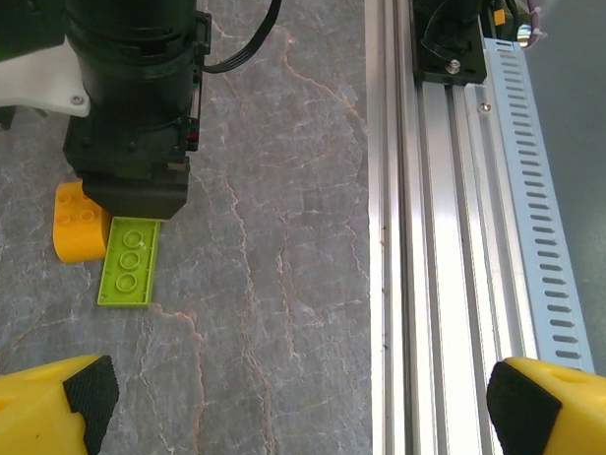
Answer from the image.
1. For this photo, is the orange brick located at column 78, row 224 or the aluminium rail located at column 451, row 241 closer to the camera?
The orange brick
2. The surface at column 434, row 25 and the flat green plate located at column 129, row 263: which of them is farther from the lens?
The surface at column 434, row 25
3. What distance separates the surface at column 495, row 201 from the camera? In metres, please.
0.327 m
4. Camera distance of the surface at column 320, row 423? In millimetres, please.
243 mm
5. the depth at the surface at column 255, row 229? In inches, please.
11.6 in
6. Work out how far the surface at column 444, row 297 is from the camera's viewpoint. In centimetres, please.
28.8 cm
